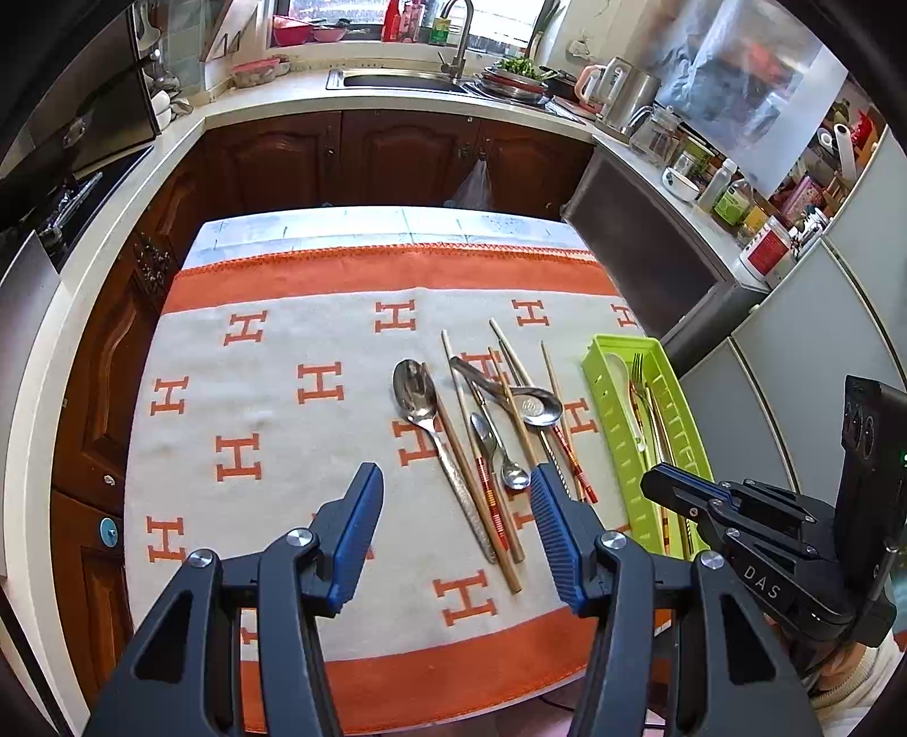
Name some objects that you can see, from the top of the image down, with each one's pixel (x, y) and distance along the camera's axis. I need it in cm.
- glass pitcher: [655, 140]; 75.8 cm
- clear plastic bag: [474, 193]; 90.0 cm
- metal fork: [637, 381]; 41.3 cm
- orange and white tablecloth: [266, 388]; 31.0 cm
- metal spoon: [414, 390]; 32.4 cm
- metal spoon: [537, 407]; 35.2 cm
- metal spoon: [515, 477]; 31.0 cm
- green plastic basket: [645, 521]; 29.1 cm
- wooden chopstick: [517, 550]; 28.0 cm
- wooden chopstick: [508, 571]; 26.8 cm

